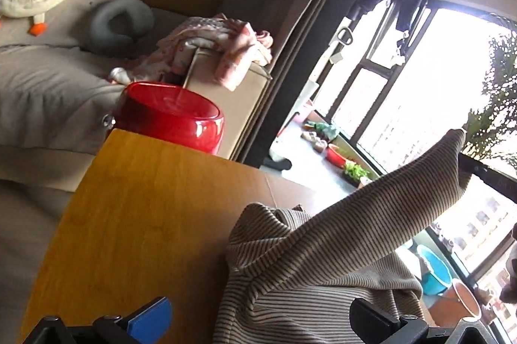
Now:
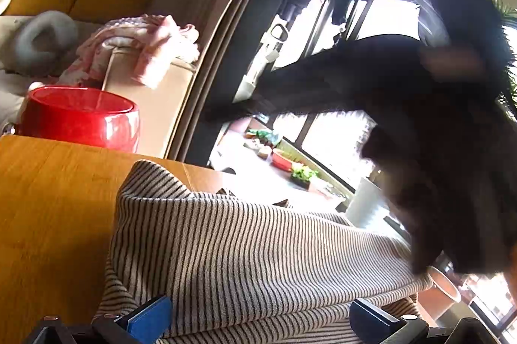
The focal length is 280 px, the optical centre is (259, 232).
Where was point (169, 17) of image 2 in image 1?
[248, 25]
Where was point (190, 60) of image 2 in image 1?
[264, 63]
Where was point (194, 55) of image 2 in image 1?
[267, 59]
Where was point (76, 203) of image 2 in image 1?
[193, 201]
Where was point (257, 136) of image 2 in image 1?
[315, 129]
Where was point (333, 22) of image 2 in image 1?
[397, 27]
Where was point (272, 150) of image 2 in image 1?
[328, 145]
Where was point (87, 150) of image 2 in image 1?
[190, 153]
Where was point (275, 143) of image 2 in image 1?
[331, 138]
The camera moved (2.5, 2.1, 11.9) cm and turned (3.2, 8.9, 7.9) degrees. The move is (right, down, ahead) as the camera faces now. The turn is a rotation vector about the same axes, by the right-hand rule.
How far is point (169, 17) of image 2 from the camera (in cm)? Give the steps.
Match in image 1: (248, 25)
Lens distortion: too large to triangulate
Estimated depth: about 57.3 cm
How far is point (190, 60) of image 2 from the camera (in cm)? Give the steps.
Match in image 1: (264, 63)
Lens distortion: too large to triangulate
Estimated depth: about 76.0 cm
